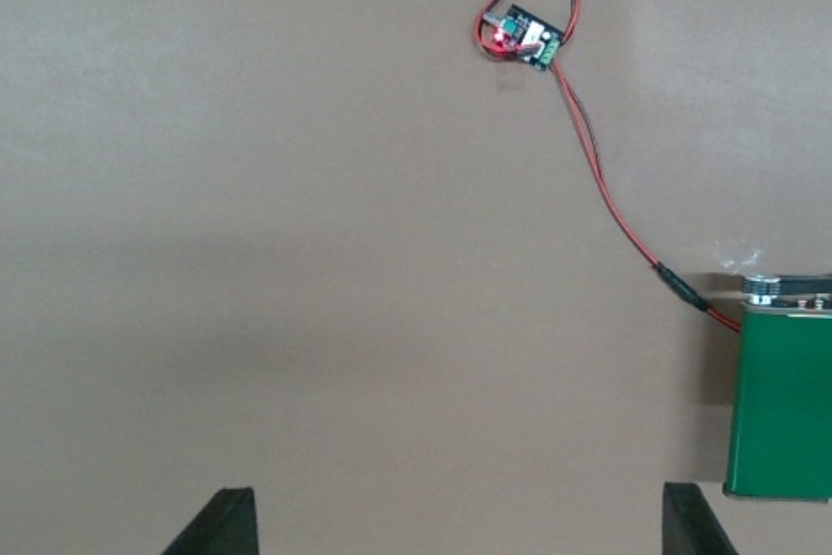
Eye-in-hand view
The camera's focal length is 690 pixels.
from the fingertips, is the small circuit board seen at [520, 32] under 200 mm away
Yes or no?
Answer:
No.
